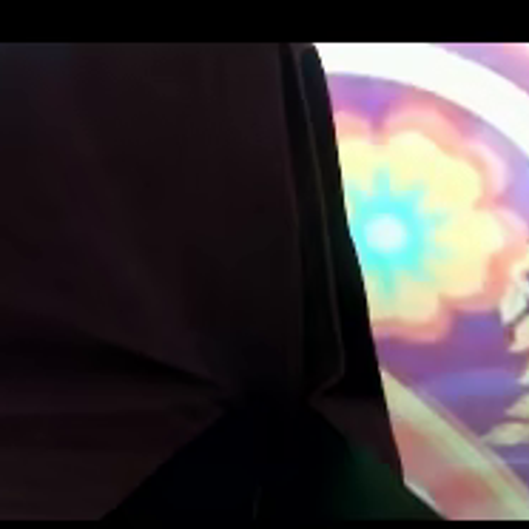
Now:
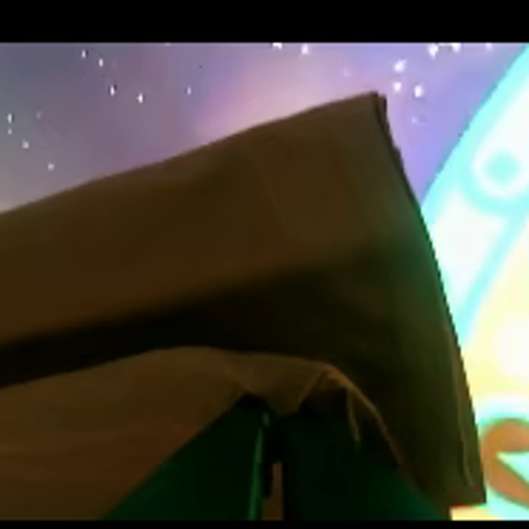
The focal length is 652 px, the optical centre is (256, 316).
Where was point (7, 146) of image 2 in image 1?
out of view
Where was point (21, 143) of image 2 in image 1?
out of view
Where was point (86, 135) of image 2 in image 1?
out of view
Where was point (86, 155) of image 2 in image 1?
out of view
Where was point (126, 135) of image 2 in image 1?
out of view
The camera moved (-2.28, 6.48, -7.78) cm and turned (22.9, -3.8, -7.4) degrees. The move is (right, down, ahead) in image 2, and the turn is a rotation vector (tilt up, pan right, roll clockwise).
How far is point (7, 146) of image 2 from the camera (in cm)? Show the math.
In image 1: out of view, so can't triangulate
Depth ≈ 34.0 cm
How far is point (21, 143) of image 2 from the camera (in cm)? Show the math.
In image 1: out of view, so can't triangulate
Depth ≈ 33.5 cm
